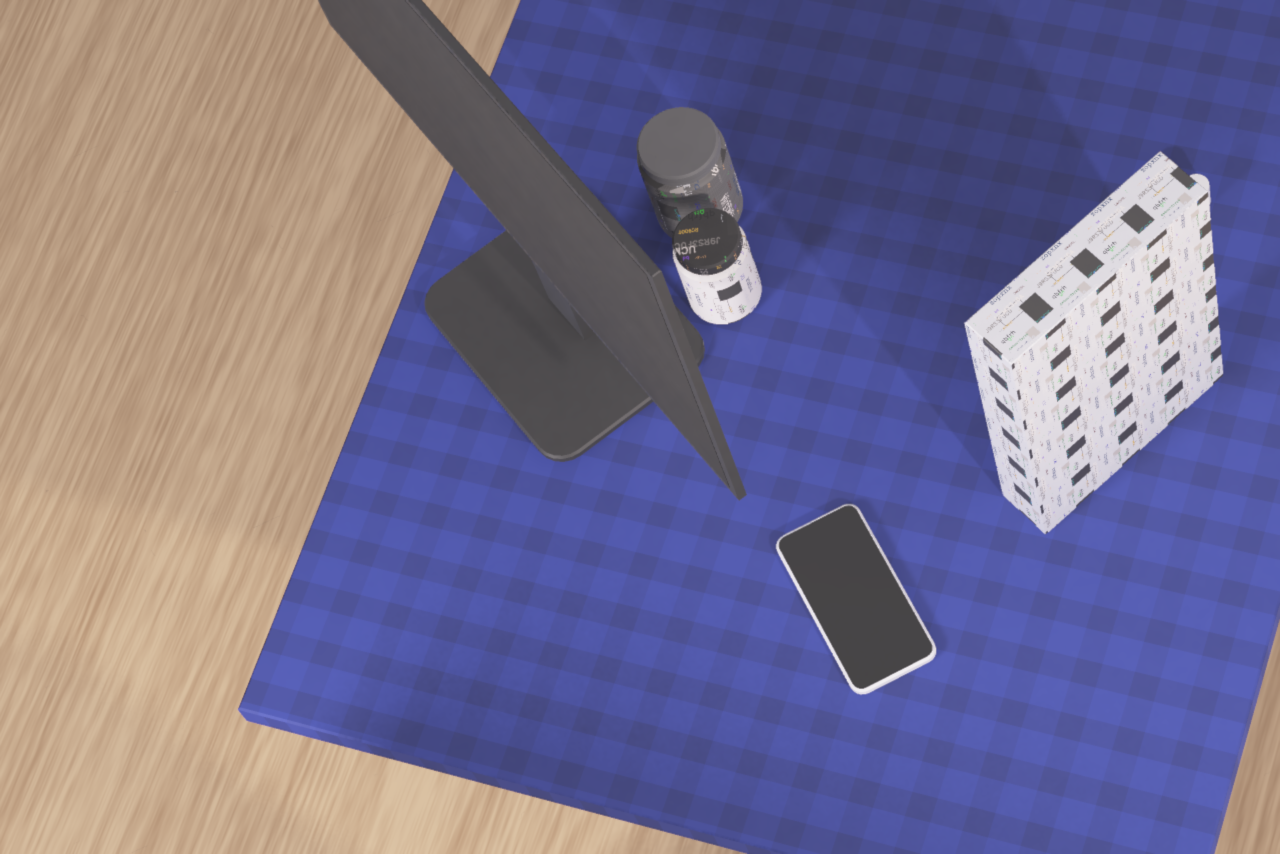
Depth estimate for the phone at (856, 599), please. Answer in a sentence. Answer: Seen from the camera, the phone at (856, 599) lies at a depth of 2.77m.
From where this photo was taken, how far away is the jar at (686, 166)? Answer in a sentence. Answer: The jar at (686, 166) has a depth from the camera of 2.86m.
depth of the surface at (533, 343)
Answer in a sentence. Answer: Relative to the camera, the surface at (533, 343) sits at a depth of 2.93m.
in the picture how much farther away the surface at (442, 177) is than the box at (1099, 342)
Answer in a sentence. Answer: The distance from the camera to the surface at (442, 177) exceeds that to the box at (1099, 342) by 1.31m.
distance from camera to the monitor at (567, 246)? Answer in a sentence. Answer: The camera sees the monitor at (567, 246) at a depth of 2.59m.
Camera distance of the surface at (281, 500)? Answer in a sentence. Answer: From the lens, the surface at (281, 500) is about 3.76m away.
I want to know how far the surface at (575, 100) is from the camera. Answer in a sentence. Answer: From the viewpoint of this photo, the surface at (575, 100) is 3.05m away.
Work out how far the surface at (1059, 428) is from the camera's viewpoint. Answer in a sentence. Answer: Relative to the camera, the surface at (1059, 428) sits at a depth of 2.65m.
